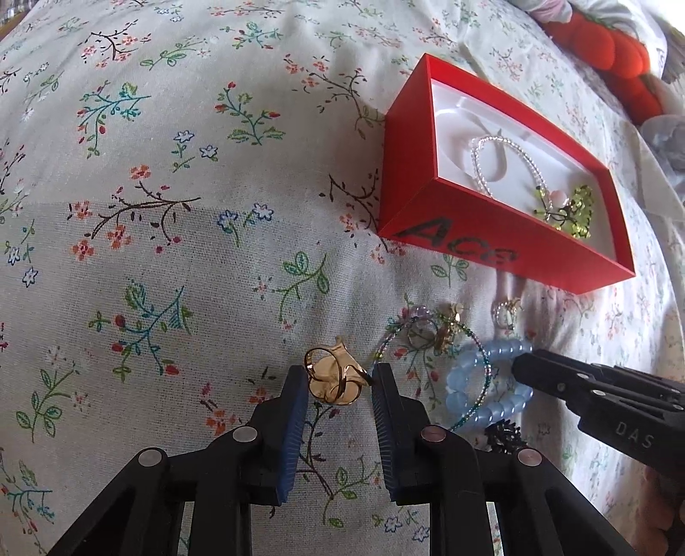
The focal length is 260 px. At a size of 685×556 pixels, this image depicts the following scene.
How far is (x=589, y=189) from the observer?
6.89 inches

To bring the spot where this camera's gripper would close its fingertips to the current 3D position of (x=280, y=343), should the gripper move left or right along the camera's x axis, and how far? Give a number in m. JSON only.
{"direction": "left", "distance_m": 0.026}

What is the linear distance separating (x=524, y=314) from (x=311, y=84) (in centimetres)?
20.1

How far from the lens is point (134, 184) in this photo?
0.373 ft

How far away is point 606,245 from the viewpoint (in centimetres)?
16.7

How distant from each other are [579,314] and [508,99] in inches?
6.50

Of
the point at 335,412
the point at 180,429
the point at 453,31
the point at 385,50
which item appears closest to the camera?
the point at 180,429

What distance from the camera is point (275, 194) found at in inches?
5.39

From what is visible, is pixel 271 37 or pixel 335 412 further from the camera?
pixel 271 37

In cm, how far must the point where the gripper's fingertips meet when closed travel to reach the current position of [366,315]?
2.8

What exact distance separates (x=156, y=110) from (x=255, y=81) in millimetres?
60

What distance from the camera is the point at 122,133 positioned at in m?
0.116

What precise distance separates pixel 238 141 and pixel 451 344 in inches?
5.94

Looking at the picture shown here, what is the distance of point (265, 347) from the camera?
123 mm

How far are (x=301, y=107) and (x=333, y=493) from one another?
0.645 feet

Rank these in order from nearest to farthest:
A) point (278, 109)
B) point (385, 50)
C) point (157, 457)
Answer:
1. point (157, 457)
2. point (278, 109)
3. point (385, 50)

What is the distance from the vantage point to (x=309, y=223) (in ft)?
0.458

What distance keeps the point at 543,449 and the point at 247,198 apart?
0.229m

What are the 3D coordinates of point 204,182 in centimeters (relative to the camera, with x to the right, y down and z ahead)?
(-6.3, -4.8, 12.6)

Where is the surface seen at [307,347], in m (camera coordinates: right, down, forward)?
(-0.015, 0.025, 0.130)

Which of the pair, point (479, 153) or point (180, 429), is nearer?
point (180, 429)

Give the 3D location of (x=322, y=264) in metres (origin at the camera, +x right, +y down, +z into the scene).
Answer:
(-0.010, -0.011, 0.139)

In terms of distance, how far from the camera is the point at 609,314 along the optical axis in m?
0.215

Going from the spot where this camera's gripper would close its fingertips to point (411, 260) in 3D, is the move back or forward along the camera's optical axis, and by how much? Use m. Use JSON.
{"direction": "forward", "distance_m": 0.030}

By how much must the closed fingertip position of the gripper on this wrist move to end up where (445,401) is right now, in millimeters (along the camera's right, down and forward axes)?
(52, 23, 15)

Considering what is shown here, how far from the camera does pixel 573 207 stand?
163 mm

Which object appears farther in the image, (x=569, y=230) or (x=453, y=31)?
(x=453, y=31)
